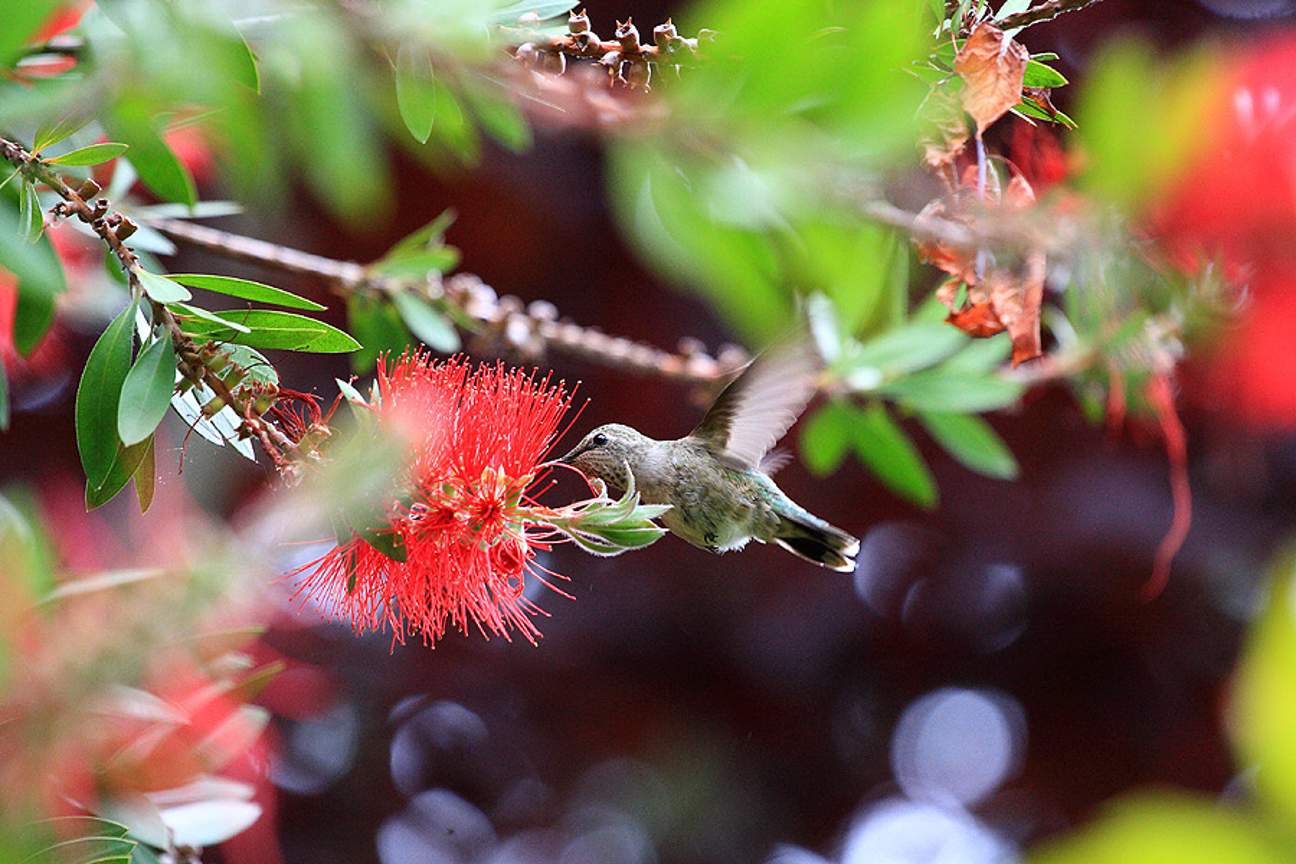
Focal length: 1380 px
For this image, determine the depth of the red bottlebrush flower at 451,506.
A. 61 centimetres
B. 195 centimetres
C. 109 centimetres
D. 34 centimetres
D.
